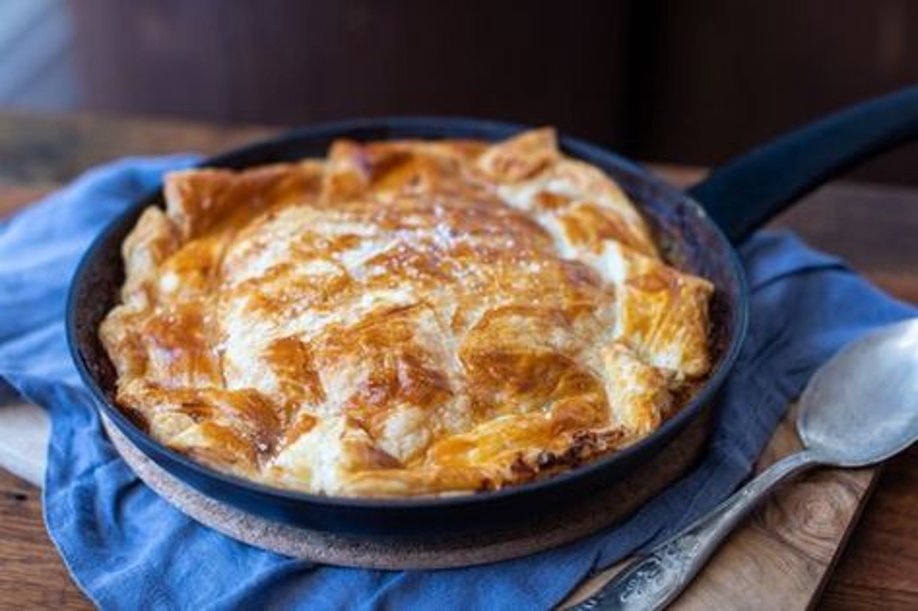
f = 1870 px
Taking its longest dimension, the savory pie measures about 236 mm.
